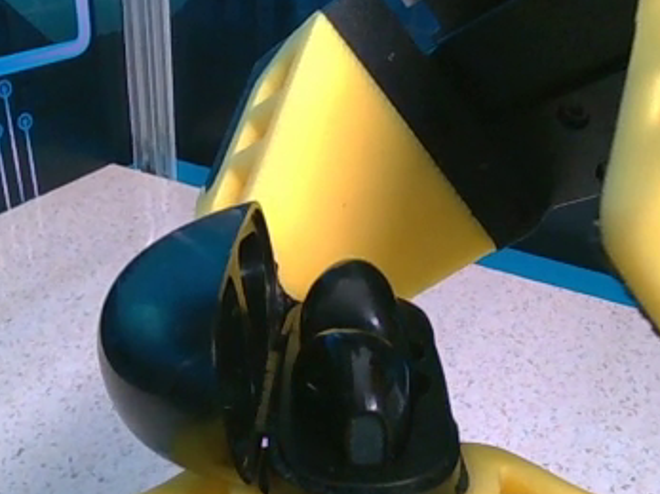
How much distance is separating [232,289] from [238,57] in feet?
2.616

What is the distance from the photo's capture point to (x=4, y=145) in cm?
75.8

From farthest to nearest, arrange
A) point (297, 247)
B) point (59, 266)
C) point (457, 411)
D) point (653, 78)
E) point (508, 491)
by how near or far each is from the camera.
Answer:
point (59, 266)
point (457, 411)
point (297, 247)
point (508, 491)
point (653, 78)

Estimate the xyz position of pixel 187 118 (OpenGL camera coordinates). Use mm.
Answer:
(-175, 158, -913)

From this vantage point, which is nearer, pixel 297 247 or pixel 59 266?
pixel 297 247

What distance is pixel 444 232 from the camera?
0.140m

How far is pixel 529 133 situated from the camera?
150 millimetres

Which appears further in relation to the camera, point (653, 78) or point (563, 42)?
point (563, 42)

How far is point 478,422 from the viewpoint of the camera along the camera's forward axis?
51.8 cm

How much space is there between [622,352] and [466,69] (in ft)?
1.669

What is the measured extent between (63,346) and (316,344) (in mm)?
547

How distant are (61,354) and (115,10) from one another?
0.446 meters

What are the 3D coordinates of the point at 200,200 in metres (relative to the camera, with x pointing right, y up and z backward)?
(-0.023, 0.008, -0.135)

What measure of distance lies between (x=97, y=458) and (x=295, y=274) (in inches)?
16.03

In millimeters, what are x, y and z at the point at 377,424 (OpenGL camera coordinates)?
(4, -17, -69)

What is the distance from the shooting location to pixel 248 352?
80 mm

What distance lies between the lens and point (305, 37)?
131 millimetres

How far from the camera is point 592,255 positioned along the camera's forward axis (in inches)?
28.64

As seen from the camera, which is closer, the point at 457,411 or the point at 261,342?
the point at 261,342

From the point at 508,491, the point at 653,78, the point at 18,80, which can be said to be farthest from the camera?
the point at 18,80

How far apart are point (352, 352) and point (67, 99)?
81.5cm

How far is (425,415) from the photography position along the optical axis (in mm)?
78

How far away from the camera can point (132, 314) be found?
0.073m
